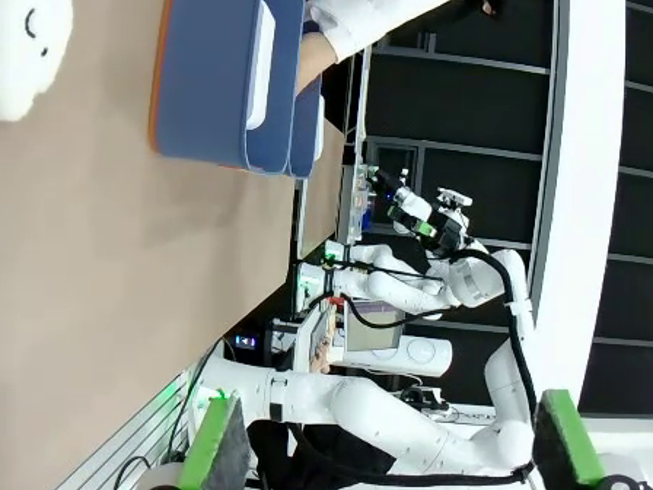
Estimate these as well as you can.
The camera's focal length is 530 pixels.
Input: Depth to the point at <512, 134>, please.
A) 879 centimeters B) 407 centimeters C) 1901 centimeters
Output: B) 407 centimeters
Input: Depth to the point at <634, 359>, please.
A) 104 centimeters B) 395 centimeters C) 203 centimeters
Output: B) 395 centimeters
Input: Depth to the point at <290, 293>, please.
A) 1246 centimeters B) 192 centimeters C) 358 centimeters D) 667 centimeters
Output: B) 192 centimeters
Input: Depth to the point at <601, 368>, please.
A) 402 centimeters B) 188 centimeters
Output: A) 402 centimeters
